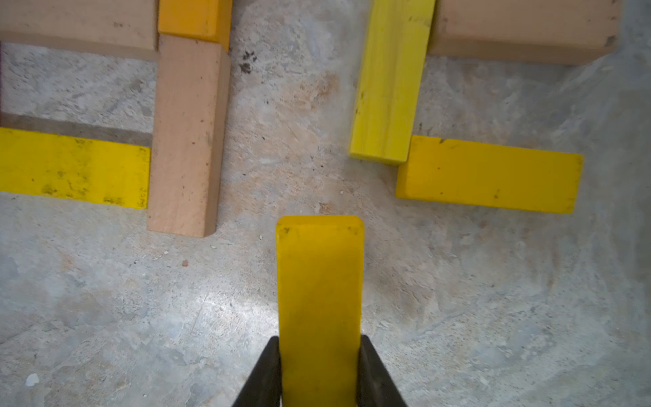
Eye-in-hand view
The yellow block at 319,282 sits 1.4 in from the gripper's fingertips.
